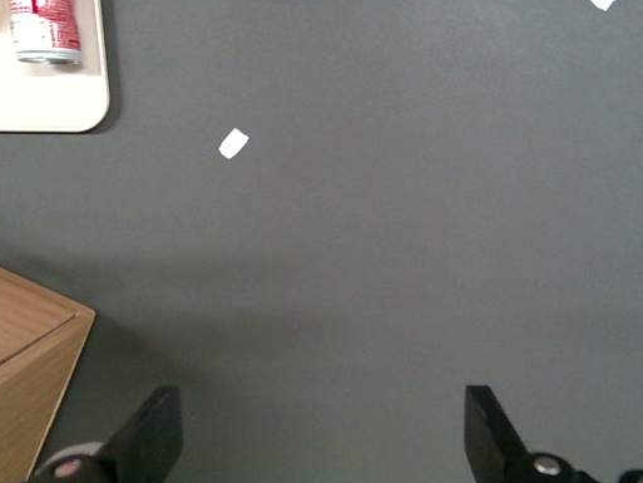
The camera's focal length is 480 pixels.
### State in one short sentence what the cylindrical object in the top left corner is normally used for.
It is normally used to hold a drink or food.

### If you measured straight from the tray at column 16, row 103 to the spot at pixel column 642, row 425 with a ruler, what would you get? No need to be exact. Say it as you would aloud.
Twenty-nine inches.

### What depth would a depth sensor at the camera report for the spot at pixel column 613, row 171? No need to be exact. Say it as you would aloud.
Eighteen inches.

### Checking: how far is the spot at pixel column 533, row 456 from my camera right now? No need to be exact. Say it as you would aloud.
Four inches.

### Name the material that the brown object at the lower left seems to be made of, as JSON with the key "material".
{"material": "wood"}

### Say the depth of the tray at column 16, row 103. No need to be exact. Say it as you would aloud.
Nineteen inches.

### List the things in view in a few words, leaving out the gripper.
can, cream tray, wooden box-like object, white patches, grey surface

